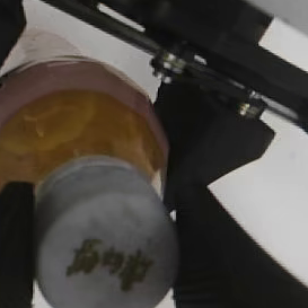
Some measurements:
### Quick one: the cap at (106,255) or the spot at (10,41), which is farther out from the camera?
the spot at (10,41)

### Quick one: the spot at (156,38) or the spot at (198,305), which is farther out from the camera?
the spot at (156,38)

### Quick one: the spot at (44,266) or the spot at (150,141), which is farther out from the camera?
the spot at (150,141)

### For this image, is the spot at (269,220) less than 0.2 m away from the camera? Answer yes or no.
no

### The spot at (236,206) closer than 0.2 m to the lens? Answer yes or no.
no

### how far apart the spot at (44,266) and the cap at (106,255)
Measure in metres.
0.012 m

